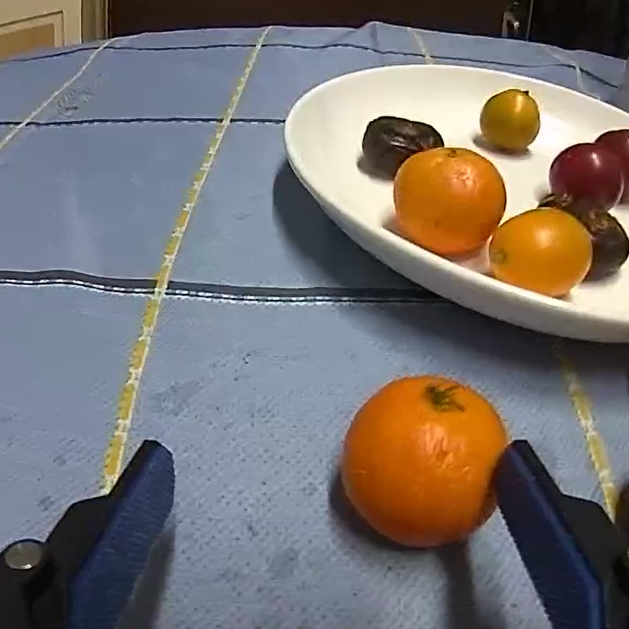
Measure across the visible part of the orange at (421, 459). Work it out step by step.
Physical size ≈ 4.3 cm
Edge pixels: (404, 545), (439, 376)
Size in the image = √((439 - 404)² + (545 - 376)²) = 173 px
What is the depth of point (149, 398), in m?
0.169
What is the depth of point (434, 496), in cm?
11.7
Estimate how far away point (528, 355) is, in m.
0.192
